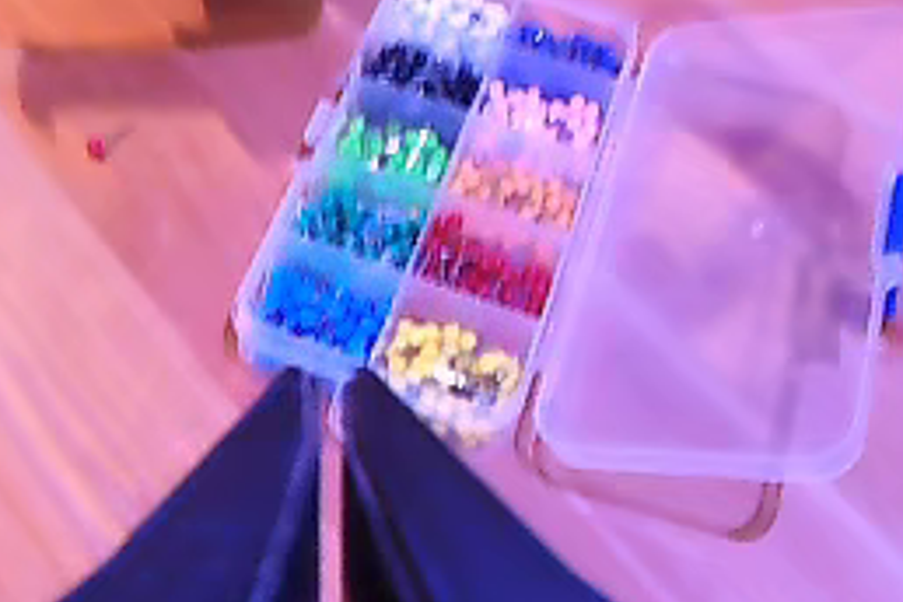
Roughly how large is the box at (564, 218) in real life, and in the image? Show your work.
Actual span ≈ 13.1 cm
Endpoints: (293, 185), (901, 261)
Apparent span = √((901 − 293)² + (261 − 185)²) = 613 px
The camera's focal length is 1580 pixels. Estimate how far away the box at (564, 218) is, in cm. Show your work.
Depth = focal length × actual span / apparent span = 1580 × 13.1 / 613 = 33.8 cm
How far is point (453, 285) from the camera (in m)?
0.354
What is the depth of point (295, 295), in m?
0.348
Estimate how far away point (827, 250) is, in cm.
37.8
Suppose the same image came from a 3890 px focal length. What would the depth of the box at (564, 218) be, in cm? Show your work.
Depth = focal length × actual span / apparent span = 3890 × 13.1 / 613 = 83.1 cm
